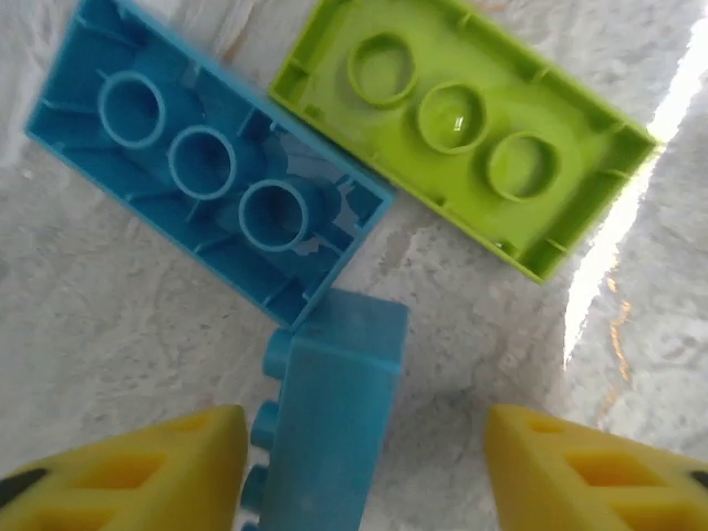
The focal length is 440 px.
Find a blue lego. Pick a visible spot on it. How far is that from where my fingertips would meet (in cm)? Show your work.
Where the fingertips would meet: pixel (365, 429), depth ≈ 9.3 cm
Blue lego: pixel (245, 187), depth ≈ 8.5 cm
Ahead = object depth − fingertip depth = 8.5 − 9.3 = -0.8 cm
Right of the fingertips ≈ -2.4 cm
Down from the fingertips ≈ -5.0 cm
Distance = √(ahead² + right² + down²) = √((-0.8)² + (-2.4)² + (-5.0)²) = 5.6 cm
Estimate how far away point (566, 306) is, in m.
0.10
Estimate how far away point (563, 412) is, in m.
0.10
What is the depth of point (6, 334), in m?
0.12
